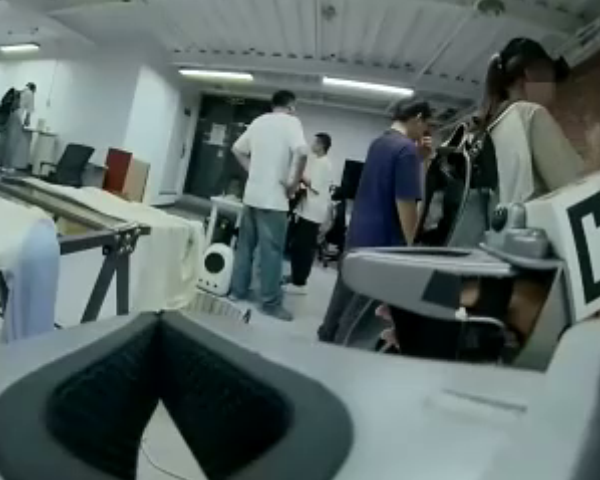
How far is point (269, 320) from me, looking through this camera? 2.47 meters
How far is point (344, 59) from me, looking through this camera? 4.08 meters
How far is point (125, 63) from me, looking through this camera? 3.43 meters
How far is point (277, 211) from me, looking through this camera? 2.53 meters
